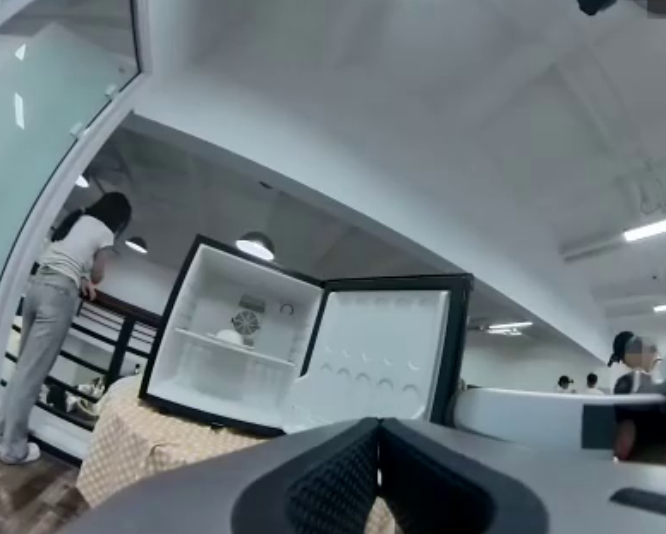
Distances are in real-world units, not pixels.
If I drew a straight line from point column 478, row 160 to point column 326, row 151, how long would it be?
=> 1.91 metres
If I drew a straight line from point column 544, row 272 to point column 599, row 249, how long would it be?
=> 1.09 metres
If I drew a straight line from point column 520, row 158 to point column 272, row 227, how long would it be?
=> 3.52 metres
